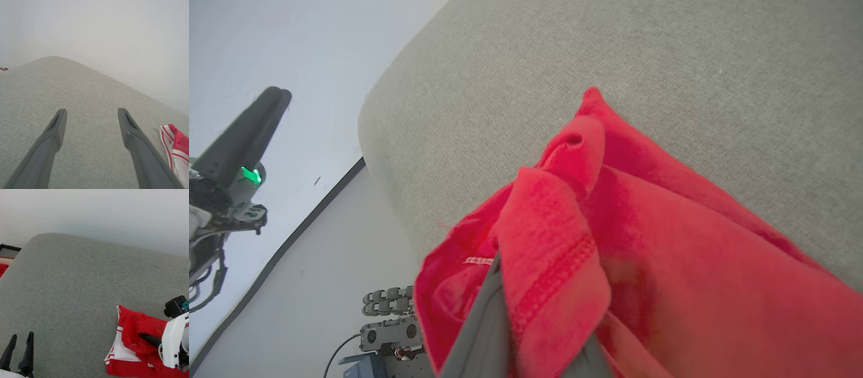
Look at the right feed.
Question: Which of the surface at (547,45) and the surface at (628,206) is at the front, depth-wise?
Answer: surface at (628,206)

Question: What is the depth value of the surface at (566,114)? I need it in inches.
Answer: 8.7

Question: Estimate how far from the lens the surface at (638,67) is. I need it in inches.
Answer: 8.2

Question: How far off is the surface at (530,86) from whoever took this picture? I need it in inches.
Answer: 9.8

